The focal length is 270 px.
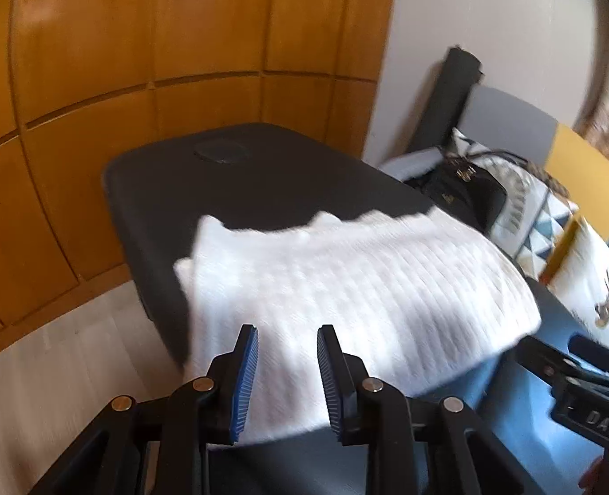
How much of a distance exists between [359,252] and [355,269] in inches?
1.47

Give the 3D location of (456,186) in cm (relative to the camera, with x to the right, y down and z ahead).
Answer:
(48.5, -19.7, 75.5)

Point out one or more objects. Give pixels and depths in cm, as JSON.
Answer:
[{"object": "dark table", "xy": [221, 184], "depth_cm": 47.7}, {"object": "white ribbed knit garment", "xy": [349, 296], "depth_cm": 26.6}]

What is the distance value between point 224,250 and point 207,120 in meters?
0.642

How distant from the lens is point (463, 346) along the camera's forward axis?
241 mm

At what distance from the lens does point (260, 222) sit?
0.396m

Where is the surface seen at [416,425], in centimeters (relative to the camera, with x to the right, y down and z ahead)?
(3.4, 5.2, 6.4)

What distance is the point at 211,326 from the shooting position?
0.707 ft

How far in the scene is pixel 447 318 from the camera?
259mm

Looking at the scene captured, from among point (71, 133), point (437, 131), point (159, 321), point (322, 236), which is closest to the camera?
point (159, 321)

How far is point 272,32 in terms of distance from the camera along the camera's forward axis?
0.699m

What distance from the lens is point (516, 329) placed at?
0.264 m

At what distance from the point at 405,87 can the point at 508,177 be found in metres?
0.784

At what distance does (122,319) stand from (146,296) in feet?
2.067

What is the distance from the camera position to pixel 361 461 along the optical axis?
0.559 feet

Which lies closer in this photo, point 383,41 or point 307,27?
point 307,27

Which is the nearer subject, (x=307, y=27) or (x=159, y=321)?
(x=159, y=321)

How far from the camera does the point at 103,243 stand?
2.259 ft
